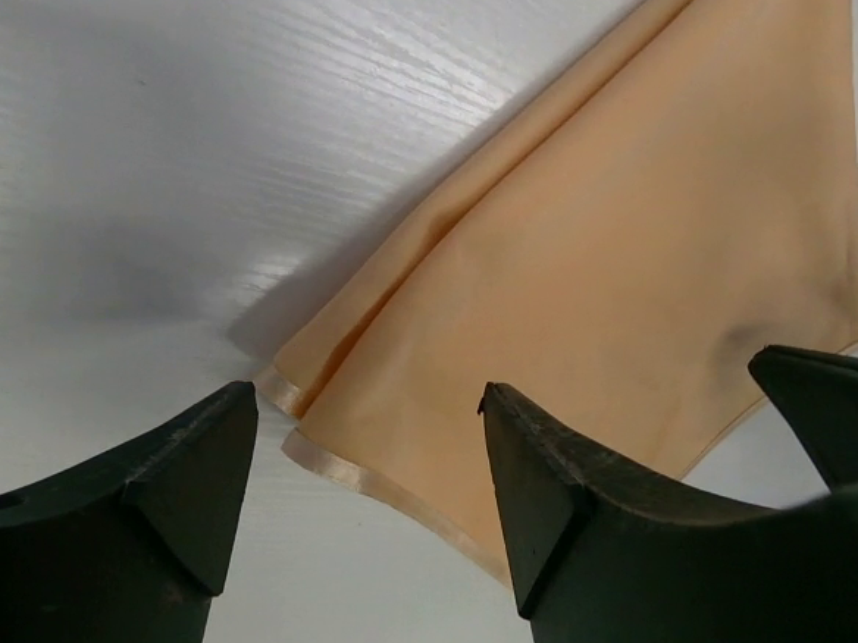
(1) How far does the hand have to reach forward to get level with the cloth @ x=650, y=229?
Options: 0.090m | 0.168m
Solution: 0.090m
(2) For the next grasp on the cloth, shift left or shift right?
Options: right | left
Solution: right
